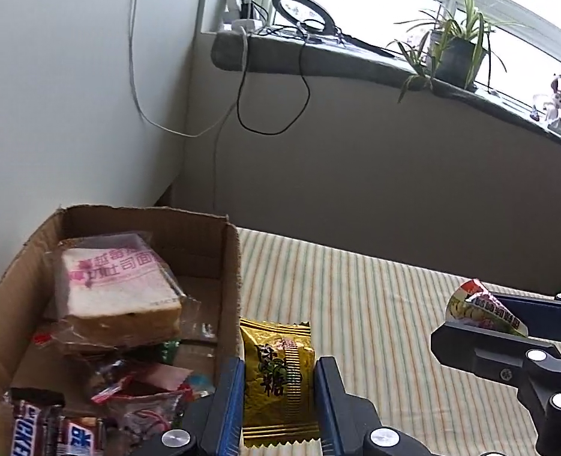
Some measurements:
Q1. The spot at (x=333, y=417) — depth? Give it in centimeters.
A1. Approximately 8.3 centimeters.

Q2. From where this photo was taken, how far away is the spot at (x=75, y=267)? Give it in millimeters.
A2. Approximately 237 millimeters.

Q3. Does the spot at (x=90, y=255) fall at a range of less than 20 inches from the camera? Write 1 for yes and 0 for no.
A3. 1

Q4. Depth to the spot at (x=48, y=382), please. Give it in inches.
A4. Approximately 8.0 inches.

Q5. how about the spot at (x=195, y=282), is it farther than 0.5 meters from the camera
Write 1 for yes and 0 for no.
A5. 0

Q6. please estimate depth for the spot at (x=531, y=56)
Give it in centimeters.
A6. Approximately 119.7 centimeters.

